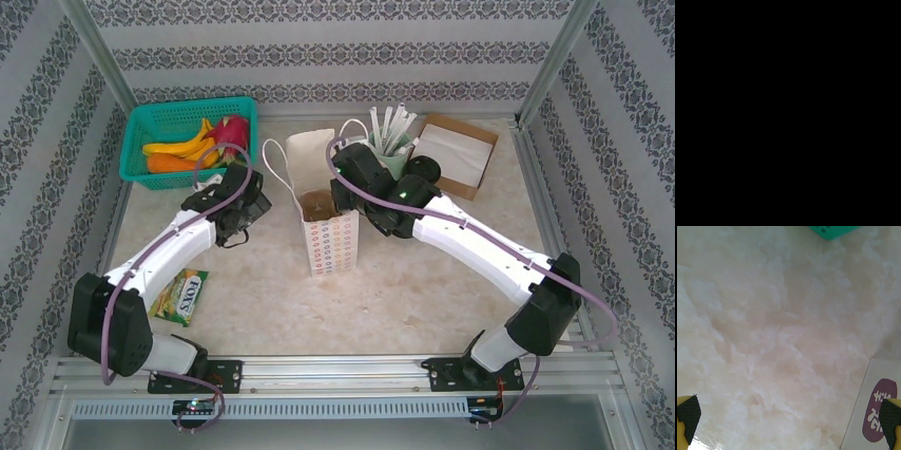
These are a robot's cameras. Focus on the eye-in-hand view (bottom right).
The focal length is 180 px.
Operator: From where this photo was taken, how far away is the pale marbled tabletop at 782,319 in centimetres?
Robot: 21.8
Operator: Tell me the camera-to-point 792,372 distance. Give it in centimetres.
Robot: 21.8
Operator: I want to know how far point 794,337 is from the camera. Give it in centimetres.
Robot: 22.1
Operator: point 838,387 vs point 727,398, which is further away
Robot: point 838,387
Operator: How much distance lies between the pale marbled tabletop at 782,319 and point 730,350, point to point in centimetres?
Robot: 6.9
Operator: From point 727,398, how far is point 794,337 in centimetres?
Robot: 10.2
